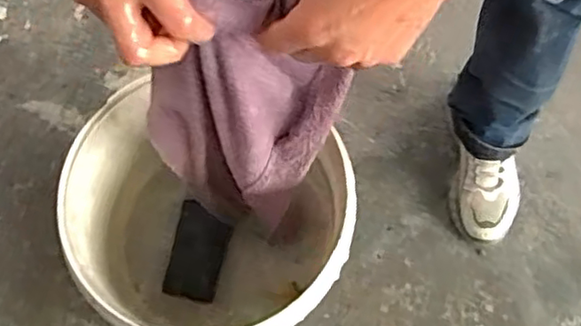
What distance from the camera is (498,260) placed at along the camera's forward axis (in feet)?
3.254

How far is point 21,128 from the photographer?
1048 mm

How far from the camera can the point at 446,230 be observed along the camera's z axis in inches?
39.83

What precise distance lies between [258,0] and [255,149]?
198 millimetres

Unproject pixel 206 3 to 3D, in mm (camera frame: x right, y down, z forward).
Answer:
(-52, -99, 387)

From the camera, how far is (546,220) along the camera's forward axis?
1024mm

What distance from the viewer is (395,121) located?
108.2 cm

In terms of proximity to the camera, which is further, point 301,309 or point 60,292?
point 60,292

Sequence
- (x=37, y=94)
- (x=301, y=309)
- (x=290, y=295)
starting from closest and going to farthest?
(x=301, y=309), (x=290, y=295), (x=37, y=94)

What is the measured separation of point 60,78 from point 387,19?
0.838 meters

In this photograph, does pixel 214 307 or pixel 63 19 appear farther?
pixel 63 19

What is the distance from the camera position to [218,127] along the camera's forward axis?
0.564 m

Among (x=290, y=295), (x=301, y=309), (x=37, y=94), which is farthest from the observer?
(x=37, y=94)

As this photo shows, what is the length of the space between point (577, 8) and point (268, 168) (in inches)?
16.43

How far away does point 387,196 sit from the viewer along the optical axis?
104.1cm

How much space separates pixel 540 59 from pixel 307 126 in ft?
1.241

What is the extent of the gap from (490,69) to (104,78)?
635 mm

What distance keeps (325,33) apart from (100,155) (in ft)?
1.405

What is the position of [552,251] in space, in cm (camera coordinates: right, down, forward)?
(41.9, 14.1, 100.5)

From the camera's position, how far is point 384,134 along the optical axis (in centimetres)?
107.9

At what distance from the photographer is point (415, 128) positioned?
41.65 inches

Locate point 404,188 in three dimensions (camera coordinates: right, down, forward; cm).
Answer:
(18.9, 4.2, 103.8)

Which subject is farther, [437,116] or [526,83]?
[437,116]
